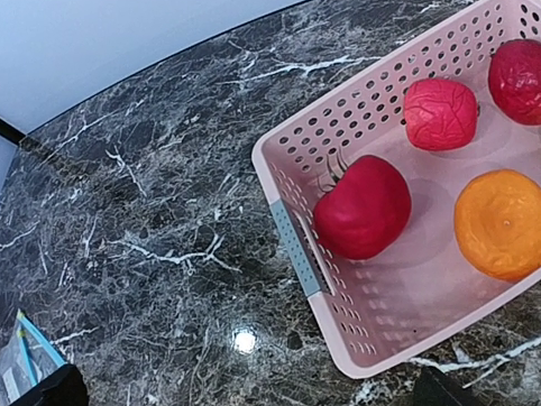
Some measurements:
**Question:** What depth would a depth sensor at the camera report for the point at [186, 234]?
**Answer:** roughly 17.2 inches

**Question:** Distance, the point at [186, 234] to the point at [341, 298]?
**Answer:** roughly 8.9 inches

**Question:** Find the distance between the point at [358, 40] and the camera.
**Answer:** roughly 17.1 inches

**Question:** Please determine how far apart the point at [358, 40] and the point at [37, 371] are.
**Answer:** roughly 25.3 inches

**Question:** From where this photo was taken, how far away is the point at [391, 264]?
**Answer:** roughly 12.1 inches

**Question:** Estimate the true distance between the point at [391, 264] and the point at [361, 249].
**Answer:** roughly 1.8 inches

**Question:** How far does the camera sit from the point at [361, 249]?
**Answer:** roughly 10.9 inches

